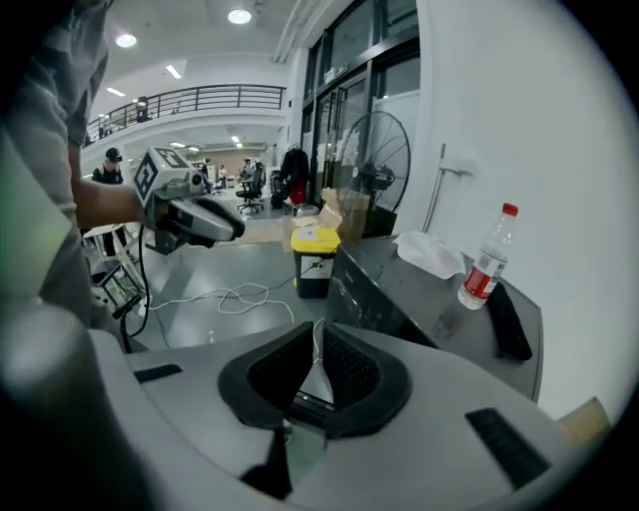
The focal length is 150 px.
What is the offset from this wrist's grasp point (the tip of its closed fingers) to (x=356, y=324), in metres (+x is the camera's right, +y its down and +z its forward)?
(0.103, 0.137, 0.268)

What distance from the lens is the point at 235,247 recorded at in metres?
1.976

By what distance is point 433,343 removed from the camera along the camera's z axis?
0.181 metres

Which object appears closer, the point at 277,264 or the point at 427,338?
the point at 427,338

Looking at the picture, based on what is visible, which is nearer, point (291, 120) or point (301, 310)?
point (301, 310)

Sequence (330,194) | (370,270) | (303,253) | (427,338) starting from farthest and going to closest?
(330,194), (303,253), (370,270), (427,338)

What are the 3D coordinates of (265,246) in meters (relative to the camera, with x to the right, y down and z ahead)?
(-0.791, -0.107, 2.064)

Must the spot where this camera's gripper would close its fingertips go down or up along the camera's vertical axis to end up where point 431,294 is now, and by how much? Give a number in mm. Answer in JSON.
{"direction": "down", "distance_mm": 37}

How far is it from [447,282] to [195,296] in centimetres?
177.1

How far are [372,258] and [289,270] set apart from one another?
1372mm

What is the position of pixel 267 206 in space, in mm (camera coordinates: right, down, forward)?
(-1478, -1303, 3917)

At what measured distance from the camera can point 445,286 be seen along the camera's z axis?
0.301 m

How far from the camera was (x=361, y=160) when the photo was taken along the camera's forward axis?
5.495 feet

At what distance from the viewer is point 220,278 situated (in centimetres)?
142.0

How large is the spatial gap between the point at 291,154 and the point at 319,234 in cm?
252.2

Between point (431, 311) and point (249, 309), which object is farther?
point (249, 309)

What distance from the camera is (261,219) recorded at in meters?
2.990

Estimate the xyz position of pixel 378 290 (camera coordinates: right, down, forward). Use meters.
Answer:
(0.119, 0.077, 0.295)

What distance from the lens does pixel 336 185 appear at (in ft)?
7.655

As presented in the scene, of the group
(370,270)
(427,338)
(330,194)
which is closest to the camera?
(427,338)

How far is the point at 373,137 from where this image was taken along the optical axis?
4.771 ft

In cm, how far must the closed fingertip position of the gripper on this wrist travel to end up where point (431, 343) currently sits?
21.4

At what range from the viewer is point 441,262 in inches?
13.06

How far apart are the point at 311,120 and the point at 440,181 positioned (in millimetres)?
3758

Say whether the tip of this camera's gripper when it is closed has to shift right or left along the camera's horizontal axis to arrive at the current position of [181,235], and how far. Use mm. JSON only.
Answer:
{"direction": "left", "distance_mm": 199}

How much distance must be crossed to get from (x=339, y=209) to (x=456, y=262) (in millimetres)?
1190

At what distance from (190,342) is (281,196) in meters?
3.594
